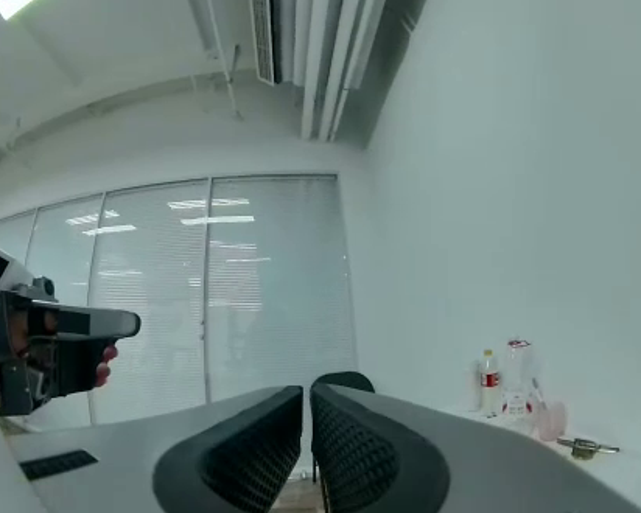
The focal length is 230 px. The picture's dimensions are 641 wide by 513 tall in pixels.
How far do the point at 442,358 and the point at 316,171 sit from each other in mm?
1662

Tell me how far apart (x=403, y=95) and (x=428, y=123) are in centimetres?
39.2

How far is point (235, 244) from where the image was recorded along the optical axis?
172.3 centimetres

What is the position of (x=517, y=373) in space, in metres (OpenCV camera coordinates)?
(0.639, 0.368, 0.580)

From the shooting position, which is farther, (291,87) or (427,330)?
(291,87)

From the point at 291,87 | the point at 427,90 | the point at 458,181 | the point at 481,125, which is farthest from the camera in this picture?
the point at 291,87

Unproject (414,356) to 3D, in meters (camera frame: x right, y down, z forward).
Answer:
(0.552, 0.578, 1.248)

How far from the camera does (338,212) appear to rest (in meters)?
1.887

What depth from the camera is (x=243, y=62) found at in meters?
1.753

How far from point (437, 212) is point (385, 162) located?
780 mm

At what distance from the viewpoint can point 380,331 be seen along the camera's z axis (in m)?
1.625

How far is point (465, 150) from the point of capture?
0.839 m

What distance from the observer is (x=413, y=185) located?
129.1 centimetres

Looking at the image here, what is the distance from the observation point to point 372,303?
1.679 metres

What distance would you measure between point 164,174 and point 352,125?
182.4 cm

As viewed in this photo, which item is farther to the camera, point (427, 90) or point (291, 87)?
point (291, 87)

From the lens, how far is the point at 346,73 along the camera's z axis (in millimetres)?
1437

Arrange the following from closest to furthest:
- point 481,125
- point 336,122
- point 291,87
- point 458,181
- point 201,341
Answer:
point 481,125 < point 458,181 < point 201,341 < point 336,122 < point 291,87

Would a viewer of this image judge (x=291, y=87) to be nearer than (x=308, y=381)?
No

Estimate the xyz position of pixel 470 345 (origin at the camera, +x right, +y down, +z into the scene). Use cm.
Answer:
(60.6, 35.2, 81.7)

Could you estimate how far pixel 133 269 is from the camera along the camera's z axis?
1.568 metres

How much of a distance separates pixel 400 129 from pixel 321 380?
174.1 cm

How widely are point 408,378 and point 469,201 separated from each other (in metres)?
1.065
